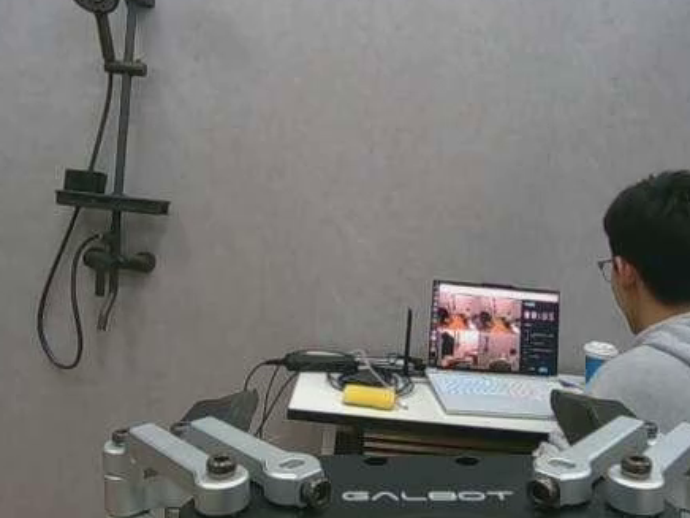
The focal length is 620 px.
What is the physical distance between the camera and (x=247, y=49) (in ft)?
5.598

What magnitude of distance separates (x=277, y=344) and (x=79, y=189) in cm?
66.9

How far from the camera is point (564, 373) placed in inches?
69.26

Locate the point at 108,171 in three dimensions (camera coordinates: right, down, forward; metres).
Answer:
(-0.651, -0.241, 1.744)

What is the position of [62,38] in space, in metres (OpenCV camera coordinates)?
(-0.766, -0.600, 1.716)

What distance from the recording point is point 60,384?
1.808m

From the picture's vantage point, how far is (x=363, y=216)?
174.2cm

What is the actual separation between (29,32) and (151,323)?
0.860 metres

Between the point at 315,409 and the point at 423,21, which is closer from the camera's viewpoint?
the point at 315,409

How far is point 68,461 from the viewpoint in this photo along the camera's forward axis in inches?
72.05

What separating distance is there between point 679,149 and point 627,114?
182mm

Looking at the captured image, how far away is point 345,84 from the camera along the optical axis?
170.8cm

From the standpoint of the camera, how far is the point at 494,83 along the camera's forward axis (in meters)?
1.697

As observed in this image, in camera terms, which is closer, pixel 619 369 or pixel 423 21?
pixel 619 369

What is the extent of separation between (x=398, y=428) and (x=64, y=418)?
3.528 feet

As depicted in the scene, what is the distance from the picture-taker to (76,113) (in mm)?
1734

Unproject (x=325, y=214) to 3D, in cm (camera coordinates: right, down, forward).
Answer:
(-5.2, -12.5, 174.4)

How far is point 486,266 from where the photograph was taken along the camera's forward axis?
1.747 metres

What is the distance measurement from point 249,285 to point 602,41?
3.927 ft

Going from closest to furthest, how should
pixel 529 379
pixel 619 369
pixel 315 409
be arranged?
pixel 619 369 → pixel 315 409 → pixel 529 379

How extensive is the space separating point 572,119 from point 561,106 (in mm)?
47

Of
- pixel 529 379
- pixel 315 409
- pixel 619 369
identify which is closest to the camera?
pixel 619 369

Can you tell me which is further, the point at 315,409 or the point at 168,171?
the point at 168,171
